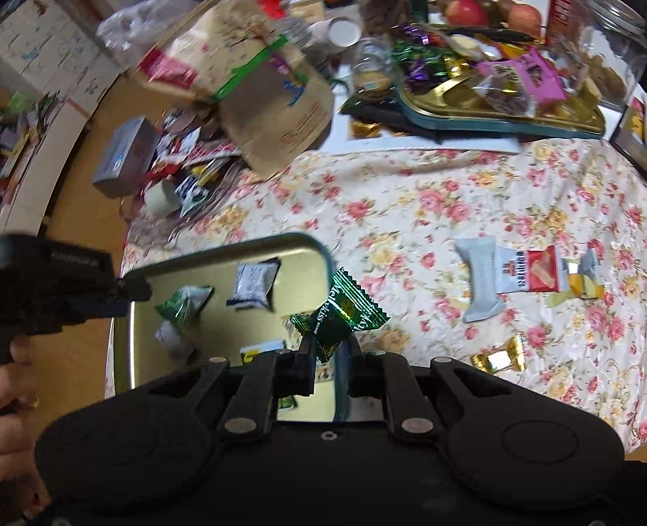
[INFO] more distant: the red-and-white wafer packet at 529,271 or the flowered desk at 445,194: the flowered desk
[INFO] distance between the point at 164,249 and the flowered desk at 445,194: 35.9 cm
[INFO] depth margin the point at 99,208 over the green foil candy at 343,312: 85.8 cm
